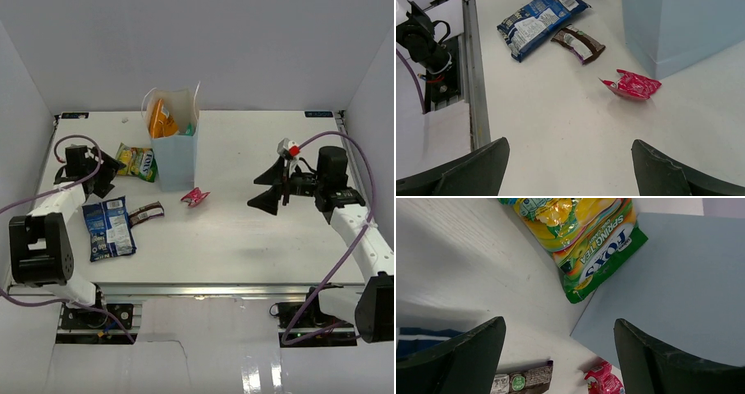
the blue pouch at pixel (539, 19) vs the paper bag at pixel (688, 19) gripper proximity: The paper bag
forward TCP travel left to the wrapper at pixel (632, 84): 19.9 cm
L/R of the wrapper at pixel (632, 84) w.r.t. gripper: Right
